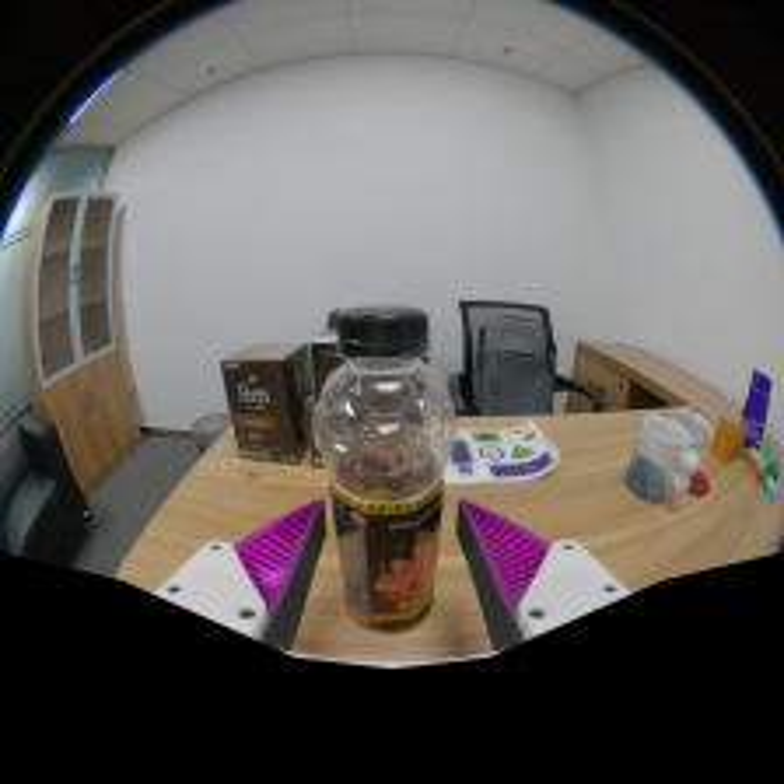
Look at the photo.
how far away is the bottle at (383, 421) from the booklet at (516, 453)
35.9 centimetres.
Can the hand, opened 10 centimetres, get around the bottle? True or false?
True.
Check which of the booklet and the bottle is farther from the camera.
The booklet.
